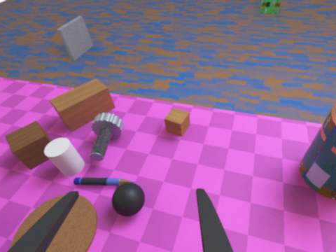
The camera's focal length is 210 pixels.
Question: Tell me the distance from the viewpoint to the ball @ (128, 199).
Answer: about 0.249 m

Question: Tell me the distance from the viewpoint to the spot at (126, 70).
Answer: about 2.108 m

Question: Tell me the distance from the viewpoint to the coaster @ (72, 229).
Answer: about 0.268 m

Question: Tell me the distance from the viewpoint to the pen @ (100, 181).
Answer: about 0.302 m

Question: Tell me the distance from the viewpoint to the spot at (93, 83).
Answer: about 0.403 m

